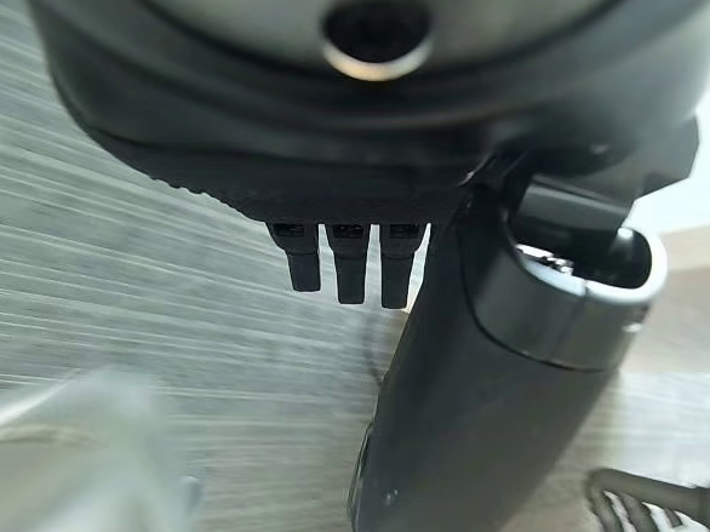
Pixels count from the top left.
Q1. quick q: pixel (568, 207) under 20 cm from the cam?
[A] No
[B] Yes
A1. B

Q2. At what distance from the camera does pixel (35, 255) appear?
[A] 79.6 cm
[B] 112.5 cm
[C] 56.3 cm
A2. C

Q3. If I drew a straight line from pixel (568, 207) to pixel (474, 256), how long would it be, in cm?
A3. 1.9 cm

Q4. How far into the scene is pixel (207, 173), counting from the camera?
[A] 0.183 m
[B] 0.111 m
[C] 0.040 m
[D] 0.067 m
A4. D

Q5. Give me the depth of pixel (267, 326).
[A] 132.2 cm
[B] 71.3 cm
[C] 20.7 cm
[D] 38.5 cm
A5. B

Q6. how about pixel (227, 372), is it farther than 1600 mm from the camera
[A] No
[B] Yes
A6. A

